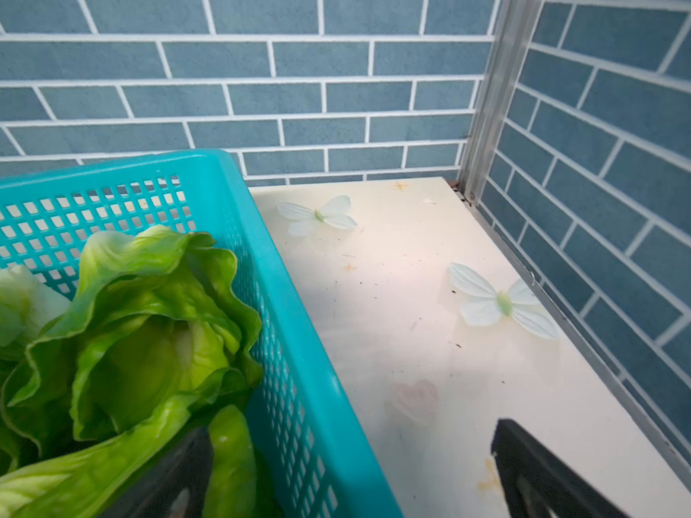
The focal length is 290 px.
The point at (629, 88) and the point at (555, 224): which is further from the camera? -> The point at (555, 224).
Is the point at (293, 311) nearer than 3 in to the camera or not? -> No.
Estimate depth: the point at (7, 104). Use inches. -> 14.4 in.
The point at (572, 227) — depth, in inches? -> 12.3 in.
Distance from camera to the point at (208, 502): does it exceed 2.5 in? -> Yes.
